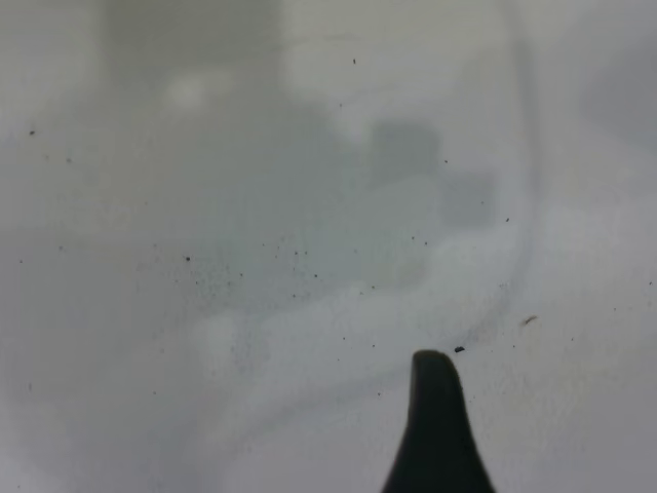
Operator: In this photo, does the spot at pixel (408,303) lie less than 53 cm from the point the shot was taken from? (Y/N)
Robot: Y
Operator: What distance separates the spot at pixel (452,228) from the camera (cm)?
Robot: It's roughly 21.8 cm from the lens.
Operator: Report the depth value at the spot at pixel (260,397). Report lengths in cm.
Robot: It's about 22.6 cm away.
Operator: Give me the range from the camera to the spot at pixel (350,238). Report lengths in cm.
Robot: I'd estimate 21.0 cm.
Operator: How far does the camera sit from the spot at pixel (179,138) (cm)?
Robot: 18.5 cm, roughly.
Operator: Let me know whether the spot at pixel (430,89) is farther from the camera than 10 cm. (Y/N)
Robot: Y
